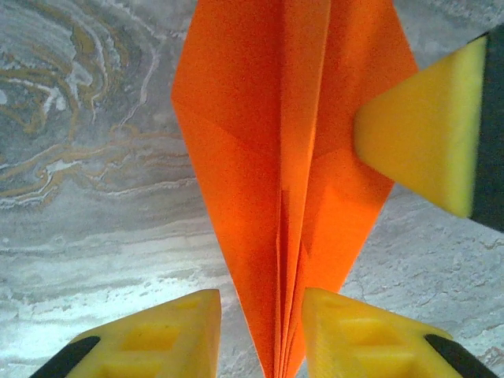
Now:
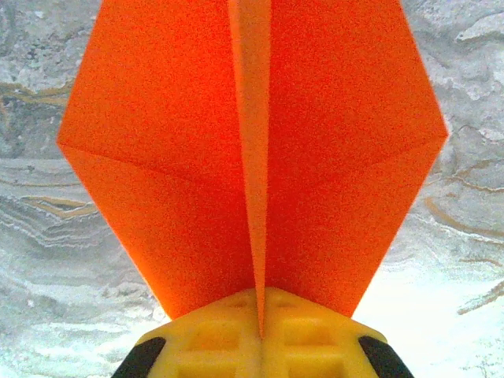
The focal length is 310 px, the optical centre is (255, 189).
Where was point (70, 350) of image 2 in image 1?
out of view
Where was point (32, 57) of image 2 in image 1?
out of view
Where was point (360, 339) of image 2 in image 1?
on the gripper
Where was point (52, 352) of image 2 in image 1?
out of view
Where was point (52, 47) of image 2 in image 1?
out of view
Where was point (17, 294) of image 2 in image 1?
out of view
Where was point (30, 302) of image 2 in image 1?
out of view
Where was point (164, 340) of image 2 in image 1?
on the gripper
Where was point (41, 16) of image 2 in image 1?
out of view
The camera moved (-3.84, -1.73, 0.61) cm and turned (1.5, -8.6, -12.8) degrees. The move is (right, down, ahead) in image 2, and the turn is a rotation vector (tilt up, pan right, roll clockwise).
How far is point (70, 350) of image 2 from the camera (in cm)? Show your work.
In image 1: out of view, so can't triangulate
Depth ≈ 11.7 cm
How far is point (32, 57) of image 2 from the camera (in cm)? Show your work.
In image 1: out of view, so can't triangulate
Depth ≈ 10.3 cm
